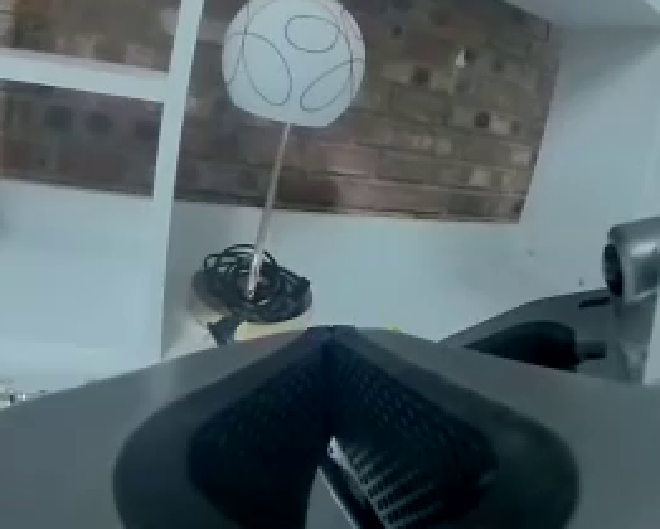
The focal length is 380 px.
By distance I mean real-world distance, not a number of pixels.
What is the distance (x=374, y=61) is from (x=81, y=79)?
0.486m

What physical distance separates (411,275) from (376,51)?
38.6cm

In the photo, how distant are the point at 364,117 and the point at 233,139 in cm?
22.8

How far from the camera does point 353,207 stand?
2.286ft

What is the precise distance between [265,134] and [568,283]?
24.49 inches

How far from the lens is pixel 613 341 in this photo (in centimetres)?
11.0

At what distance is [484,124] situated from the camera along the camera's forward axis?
0.709 m

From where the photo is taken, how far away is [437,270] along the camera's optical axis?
2.244 feet

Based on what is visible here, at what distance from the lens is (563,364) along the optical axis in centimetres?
13.4

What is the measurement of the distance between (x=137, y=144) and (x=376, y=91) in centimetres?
40.4

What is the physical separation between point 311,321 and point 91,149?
0.405m

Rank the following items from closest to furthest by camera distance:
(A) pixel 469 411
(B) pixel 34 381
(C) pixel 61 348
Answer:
(A) pixel 469 411
(B) pixel 34 381
(C) pixel 61 348

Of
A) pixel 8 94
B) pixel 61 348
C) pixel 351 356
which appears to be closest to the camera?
pixel 351 356

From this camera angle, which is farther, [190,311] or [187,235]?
[187,235]

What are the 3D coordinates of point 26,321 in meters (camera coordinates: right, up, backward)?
(-0.292, -0.074, -0.329)

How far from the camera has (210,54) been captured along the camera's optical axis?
1.593 ft

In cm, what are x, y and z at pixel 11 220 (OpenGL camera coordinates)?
(-43.2, 3.1, -43.4)

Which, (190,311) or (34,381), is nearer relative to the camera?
(34,381)

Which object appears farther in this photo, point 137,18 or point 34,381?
point 137,18

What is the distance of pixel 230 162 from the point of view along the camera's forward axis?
1.903 feet

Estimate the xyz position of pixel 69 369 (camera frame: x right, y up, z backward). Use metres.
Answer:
(-0.223, -0.104, -0.308)

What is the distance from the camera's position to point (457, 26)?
585 millimetres

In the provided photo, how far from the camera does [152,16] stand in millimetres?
429
